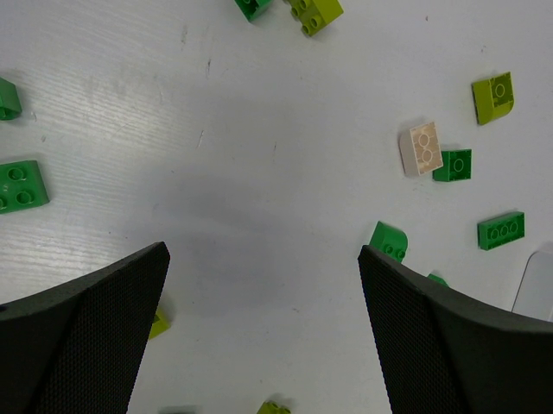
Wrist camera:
Q: Based on the photo, which is farther from the gripper's fingertips: the green lego near (494, 97) or the yellow-green brick near (315, 15)?
(A) the yellow-green brick
(B) the green lego
A: B
Q: Should the gripper translate right or left in the image frame to increase separation from the green brick near (22, 185)?
(A) left
(B) right
A: B
Q: Picture-wise, does getting the green brick near (22, 185) to the green lego near (494, 97) require moving it down or up?
(A) up
(B) down
A: A
Q: quick depth q: does the green lego near (494, 97) need to go farther from the cam or closer to the cam to get to the green brick near (22, 185)?
(A) farther
(B) closer
A: B
